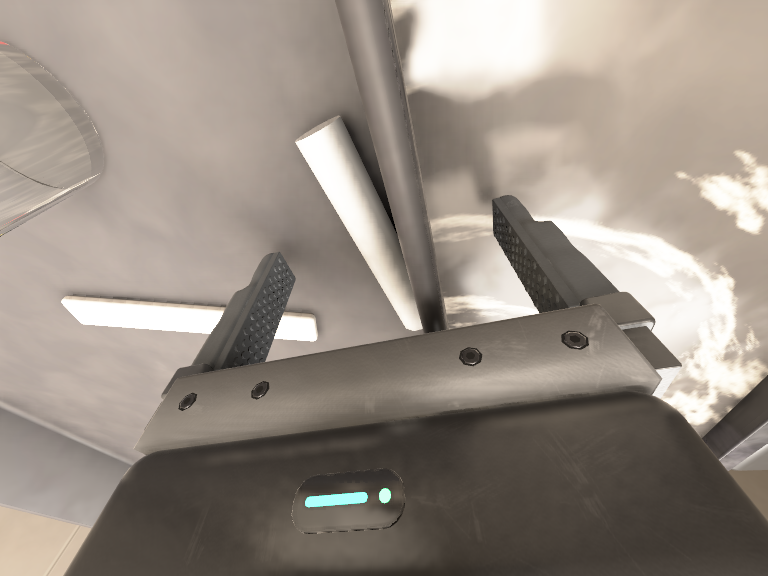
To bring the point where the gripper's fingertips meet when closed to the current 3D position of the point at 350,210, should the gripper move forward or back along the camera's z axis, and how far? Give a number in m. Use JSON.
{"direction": "back", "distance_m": 0.022}

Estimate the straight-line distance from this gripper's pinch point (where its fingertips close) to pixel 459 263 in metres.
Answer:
0.06

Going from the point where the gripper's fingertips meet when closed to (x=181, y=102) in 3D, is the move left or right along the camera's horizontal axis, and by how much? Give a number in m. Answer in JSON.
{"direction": "left", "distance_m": 0.088}

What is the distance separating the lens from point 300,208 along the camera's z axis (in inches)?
6.10

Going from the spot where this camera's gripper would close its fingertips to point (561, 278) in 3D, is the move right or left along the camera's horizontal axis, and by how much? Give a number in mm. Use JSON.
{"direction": "right", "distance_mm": 54}

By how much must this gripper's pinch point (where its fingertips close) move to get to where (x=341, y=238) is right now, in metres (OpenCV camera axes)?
(-0.025, -0.004, 0.013)

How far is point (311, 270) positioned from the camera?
18.3 centimetres

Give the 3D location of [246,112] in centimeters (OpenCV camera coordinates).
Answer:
(-6.0, -7.7, 12.6)

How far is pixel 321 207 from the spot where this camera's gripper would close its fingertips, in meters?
0.04

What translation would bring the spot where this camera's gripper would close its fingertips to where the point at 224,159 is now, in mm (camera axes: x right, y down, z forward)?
(-78, -38, -13)

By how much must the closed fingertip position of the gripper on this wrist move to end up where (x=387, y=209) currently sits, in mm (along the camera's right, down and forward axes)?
(2, -18, 0)

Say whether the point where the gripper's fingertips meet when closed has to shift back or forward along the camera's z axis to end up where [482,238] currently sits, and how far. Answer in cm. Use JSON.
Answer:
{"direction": "forward", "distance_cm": 1.9}

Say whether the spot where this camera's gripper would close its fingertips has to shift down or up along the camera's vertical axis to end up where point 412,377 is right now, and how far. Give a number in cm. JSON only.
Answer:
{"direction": "down", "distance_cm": 4.3}

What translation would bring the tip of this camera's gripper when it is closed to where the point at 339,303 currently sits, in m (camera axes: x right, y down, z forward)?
(-0.031, 0.035, 0.048)

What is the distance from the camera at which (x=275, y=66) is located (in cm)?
11.5

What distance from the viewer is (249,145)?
0.14 m

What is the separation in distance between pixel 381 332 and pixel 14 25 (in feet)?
0.73

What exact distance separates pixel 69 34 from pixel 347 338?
20.1 cm

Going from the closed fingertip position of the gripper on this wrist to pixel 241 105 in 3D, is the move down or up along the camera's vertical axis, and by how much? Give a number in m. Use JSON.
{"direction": "up", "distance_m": 0.055}

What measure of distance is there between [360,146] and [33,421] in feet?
1.73
